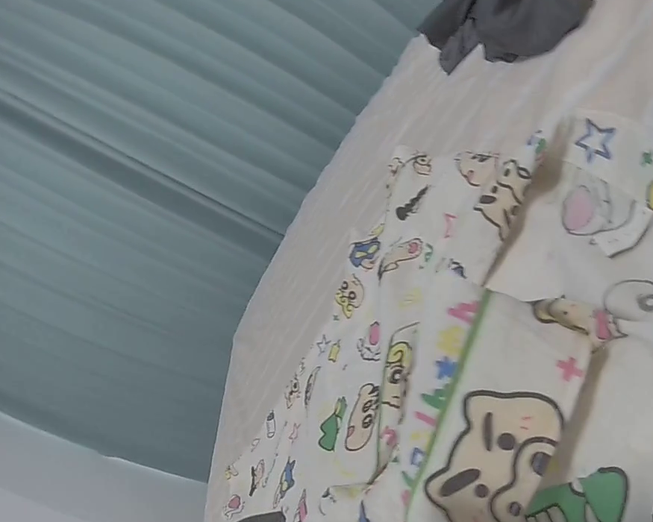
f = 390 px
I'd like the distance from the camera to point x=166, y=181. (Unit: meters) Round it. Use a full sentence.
The camera is separated from point x=166, y=181 by 1.60 meters.
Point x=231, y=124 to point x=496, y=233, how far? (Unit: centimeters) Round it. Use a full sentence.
The distance of point x=231, y=124 from point x=496, y=233 is about 150 centimeters.
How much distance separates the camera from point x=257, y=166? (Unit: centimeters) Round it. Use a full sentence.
Point x=257, y=166 lies at roughly 160 centimeters from the camera.
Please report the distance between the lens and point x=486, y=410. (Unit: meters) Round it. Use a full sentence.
The distance from the camera to point x=486, y=410 is 0.11 meters.
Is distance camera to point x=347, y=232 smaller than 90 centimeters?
Yes
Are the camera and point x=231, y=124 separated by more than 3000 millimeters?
No
